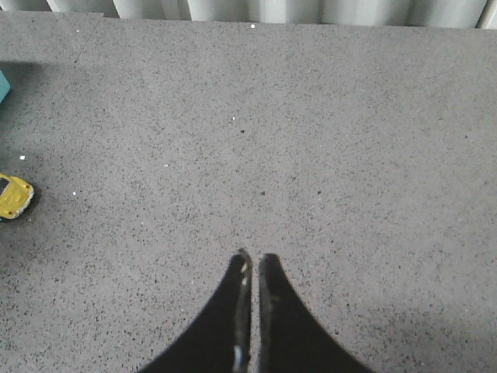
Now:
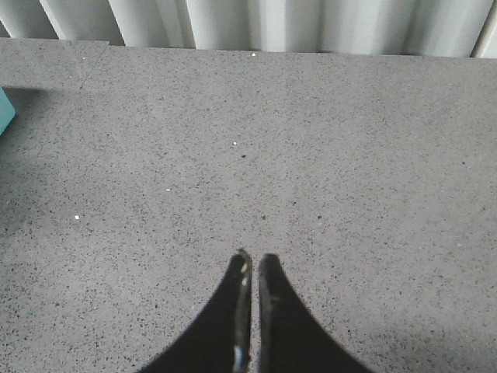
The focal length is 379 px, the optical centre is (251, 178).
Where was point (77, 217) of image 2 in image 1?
[74, 193]
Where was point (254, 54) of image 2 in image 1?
[253, 26]
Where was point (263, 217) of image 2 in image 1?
[262, 193]
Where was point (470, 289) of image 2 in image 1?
[469, 263]
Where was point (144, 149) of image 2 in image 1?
[141, 124]
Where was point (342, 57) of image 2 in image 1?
[343, 29]
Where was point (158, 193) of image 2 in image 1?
[156, 169]
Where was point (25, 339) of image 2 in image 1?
[25, 314]
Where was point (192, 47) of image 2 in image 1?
[189, 19]
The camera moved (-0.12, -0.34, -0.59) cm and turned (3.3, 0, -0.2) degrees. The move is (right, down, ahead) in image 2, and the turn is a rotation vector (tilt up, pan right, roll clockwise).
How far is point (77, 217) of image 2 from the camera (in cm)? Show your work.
Same point in image 1: (74, 193)
Lens distortion: small
Without the rotation = (74, 193) rotated by (-3.3, 0, 0.2) degrees = (73, 214)
Disparity in x = 73 − 77 = -4 px, too small to triangulate
Depth by eye ≈ 43.7 cm
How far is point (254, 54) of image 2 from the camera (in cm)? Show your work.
Same point in image 1: (253, 26)
Lens distortion: small
Without the rotation = (253, 26) rotated by (-3.3, 0, 0.2) degrees = (253, 51)
Disparity in y = 51 − 54 = -3 px, too small to triangulate
Depth by eye ≈ 60.3 cm
